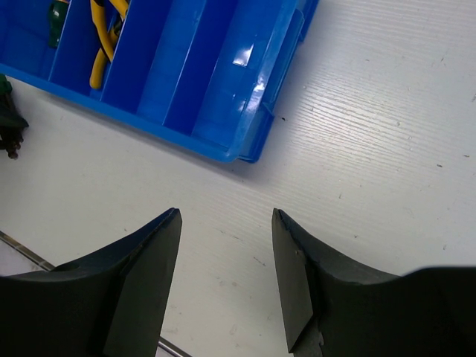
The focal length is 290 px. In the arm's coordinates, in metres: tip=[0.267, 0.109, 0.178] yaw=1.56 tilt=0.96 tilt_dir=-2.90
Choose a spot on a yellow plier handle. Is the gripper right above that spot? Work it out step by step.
Yellow plier handle: pixel (100, 38)
Spot straight below the gripper: (284, 203)
Offset right in the image ~ -0.214 m
Offset up in the image ~ 0.194 m
Image right, in the arm's axes = (cos(yaw), sin(yaw)) = (cos(1.56), sin(1.56)) = (0.011, 1.000)
Image up, in the arm's axes = (-sin(yaw), cos(yaw)) = (-1.000, 0.011)
Move = offset right * image right + offset up * image up = -0.214 * (0.011, 1.000) + 0.194 * (-1.000, 0.011) = (-0.196, -0.212) m
Target = tip + move = (0.267, 0.109) + (-0.196, -0.212) = (0.071, -0.103) m
Length of the move = sqrt((-0.196)**2 + (-0.212)**2) = 0.289 m
Lined up (within 0.02 m)? 0.289 >= 0.02, so no
